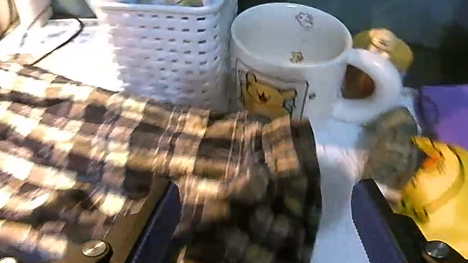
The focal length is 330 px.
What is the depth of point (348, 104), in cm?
28.0
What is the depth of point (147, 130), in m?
0.24
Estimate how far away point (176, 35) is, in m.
0.22
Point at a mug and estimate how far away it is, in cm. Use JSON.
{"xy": [289, 38], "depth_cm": 28.6}
